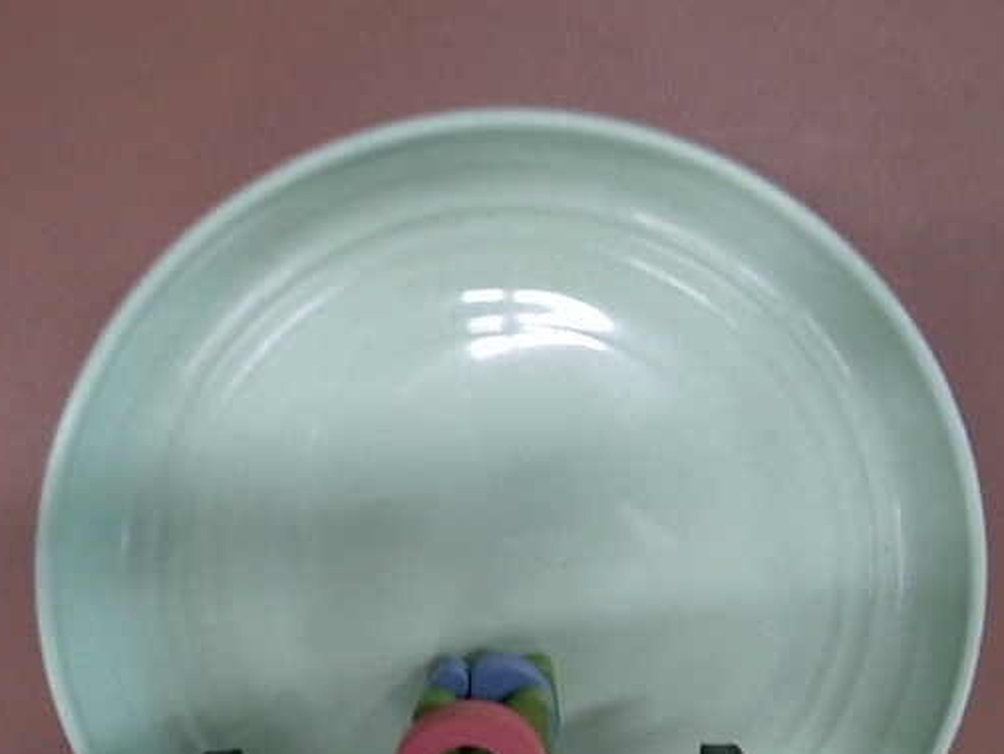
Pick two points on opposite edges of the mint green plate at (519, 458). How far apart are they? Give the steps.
True size ≈ 19.0 cm
Edge pixels: (38, 533), (985, 533)
Size in pixels = 985 − 38 = 947 px
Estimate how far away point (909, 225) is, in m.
0.172
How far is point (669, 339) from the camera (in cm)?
17.0
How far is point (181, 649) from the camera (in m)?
0.178
